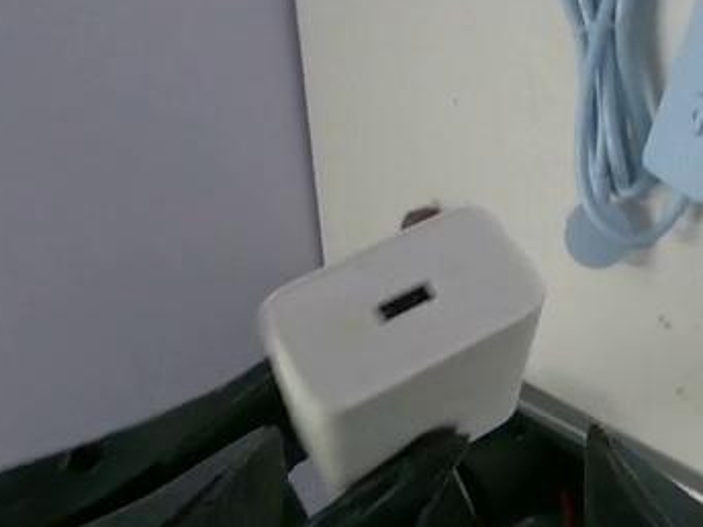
[request] Work out how far pixel <207, 272> is from the camera's viewpoint.
[reply] about 72 centimeters
[request] Depth to pixel <622, 137>, please.
[reply] about 40 centimeters
[request] Range to pixel <419, 315>?
[reply] about 16 centimeters
